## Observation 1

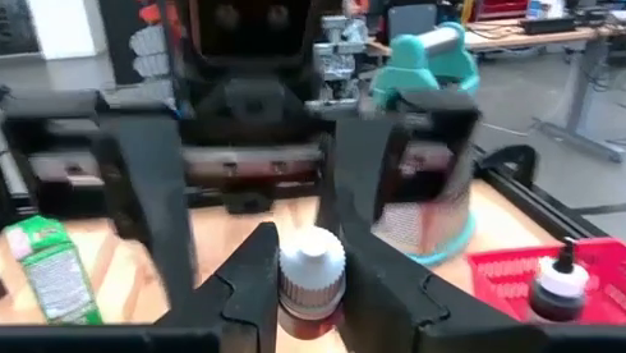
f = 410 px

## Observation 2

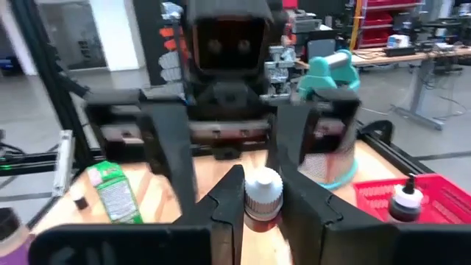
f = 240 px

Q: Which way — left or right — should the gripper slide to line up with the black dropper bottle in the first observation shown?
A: Right.
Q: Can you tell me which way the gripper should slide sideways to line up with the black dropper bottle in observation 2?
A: Right.
